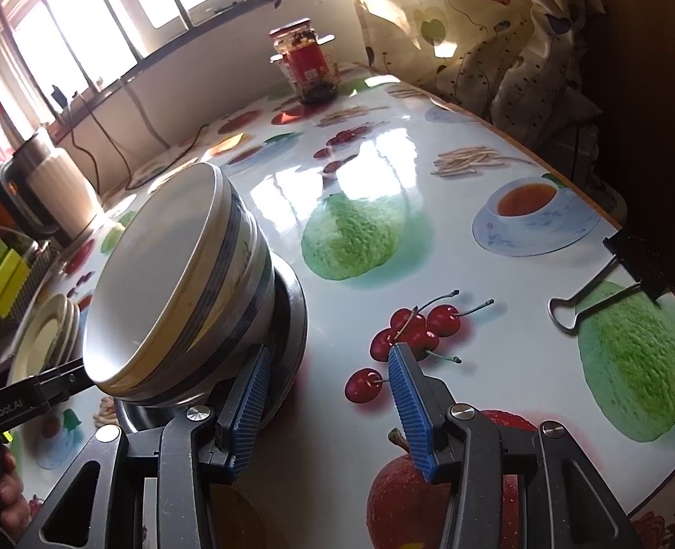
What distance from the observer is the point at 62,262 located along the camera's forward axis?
433 millimetres

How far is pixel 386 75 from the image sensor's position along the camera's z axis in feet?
1.455

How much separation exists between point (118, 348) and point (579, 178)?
0.728 meters

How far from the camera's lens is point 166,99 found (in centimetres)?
55.7

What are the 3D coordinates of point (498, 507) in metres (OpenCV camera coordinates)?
(0.032, 0.046, 0.043)

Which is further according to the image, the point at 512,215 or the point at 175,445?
the point at 512,215

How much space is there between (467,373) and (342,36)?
2.297 feet

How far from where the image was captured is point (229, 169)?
1.212ft

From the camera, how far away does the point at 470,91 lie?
0.437m

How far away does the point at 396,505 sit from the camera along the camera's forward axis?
0.103 metres

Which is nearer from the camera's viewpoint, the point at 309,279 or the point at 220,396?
the point at 220,396

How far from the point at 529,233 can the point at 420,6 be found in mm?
462

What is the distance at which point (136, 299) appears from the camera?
0.139 meters

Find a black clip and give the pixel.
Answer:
(599, 290)

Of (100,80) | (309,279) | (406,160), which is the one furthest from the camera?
(100,80)

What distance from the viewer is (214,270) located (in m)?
0.088

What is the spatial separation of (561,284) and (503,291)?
35 millimetres

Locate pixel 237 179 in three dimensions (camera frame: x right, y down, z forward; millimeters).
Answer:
(-115, -109, 338)
